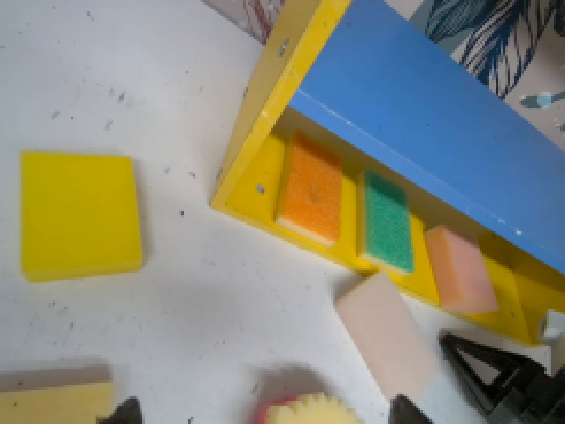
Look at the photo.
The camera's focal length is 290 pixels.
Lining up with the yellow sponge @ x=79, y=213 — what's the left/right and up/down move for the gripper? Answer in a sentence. The planar move that aligns the end effector with the yellow sponge @ x=79, y=213 is 12.7 centimetres left and 1.5 centimetres up.
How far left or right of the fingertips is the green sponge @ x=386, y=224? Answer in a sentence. Measured left/right from the fingertips, the green sponge @ x=386, y=224 sits 15.0 centimetres right.
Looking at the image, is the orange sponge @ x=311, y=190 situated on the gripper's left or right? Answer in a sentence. To reach the orange sponge @ x=311, y=190, the hand has to go right.
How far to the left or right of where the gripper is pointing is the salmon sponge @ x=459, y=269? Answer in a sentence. The lateral shift required before the jaws line up with the salmon sponge @ x=459, y=269 is 24.9 centimetres right.
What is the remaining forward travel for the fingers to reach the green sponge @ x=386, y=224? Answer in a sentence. The green sponge @ x=386, y=224 lies ahead of the gripper tips, along the gripper axis, by 25.4 centimetres.
